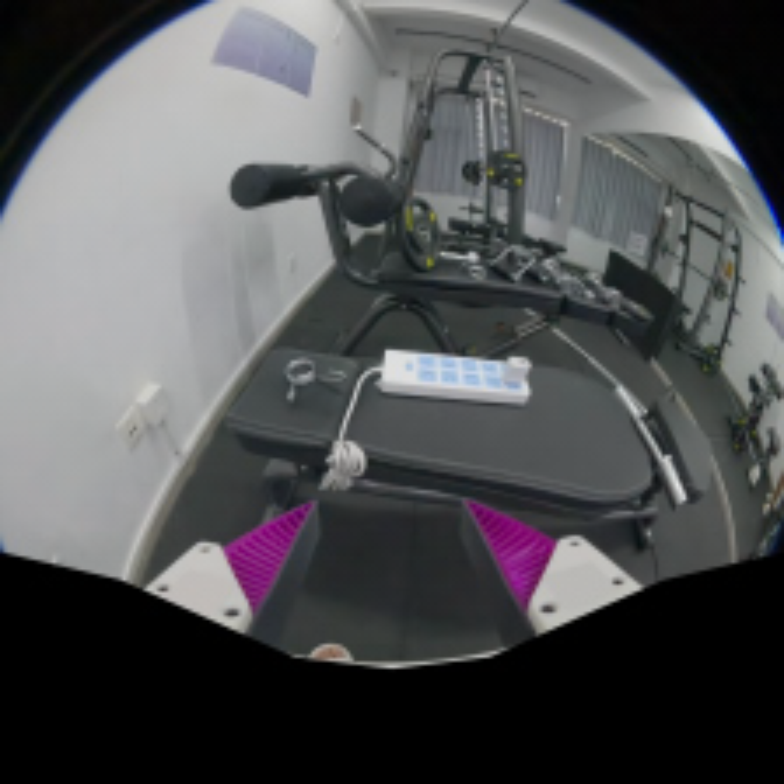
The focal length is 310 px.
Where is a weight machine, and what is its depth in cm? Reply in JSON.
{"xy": [509, 169], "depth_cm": 160.3}
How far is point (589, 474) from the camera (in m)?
0.450
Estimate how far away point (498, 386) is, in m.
0.578
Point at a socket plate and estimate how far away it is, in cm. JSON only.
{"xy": [141, 421], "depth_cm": 63.6}
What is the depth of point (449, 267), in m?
1.006
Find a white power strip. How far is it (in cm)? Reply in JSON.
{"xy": [449, 372], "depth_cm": 59.8}
